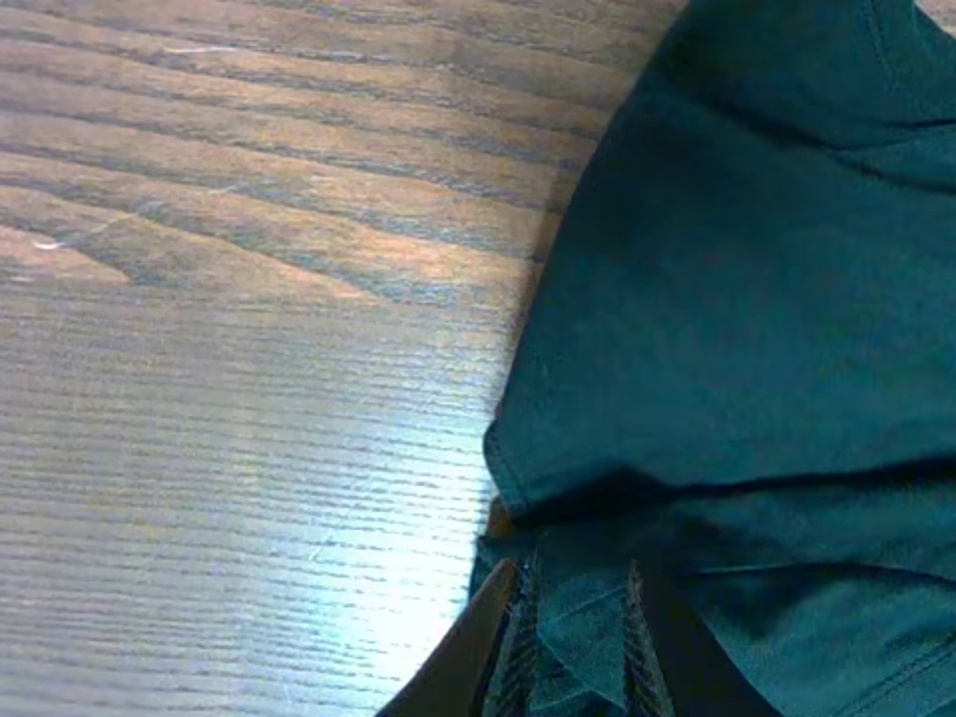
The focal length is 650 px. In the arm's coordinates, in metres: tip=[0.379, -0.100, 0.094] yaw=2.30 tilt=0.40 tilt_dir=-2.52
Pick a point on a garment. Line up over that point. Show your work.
Garment: pixel (853, 399)
Spot straight below the gripper: (550, 453)
Offset right in the image ≈ 0.092 m
Offset up in the image ≈ 0.017 m
Image right, in the arm's axes = (cos(yaw), sin(yaw)) = (cos(2.30), sin(2.30)) = (-0.666, 0.746)
Image up, in the arm's axes = (-sin(yaw), cos(yaw)) = (-0.746, -0.666)
Move = offset right × image right + offset up × image up = 0.092 × (-0.666, 0.746) + 0.017 × (-0.746, -0.666) = (-0.074, 0.057) m
Goal = tip + move = (0.379, -0.100) + (-0.074, 0.057) = (0.305, -0.043) m
Distance to move = √((-0.074)² + 0.057²) = 0.093 m
Lined up before the move (within 0.02 m)? 0.093 ≥ 0.02, so no
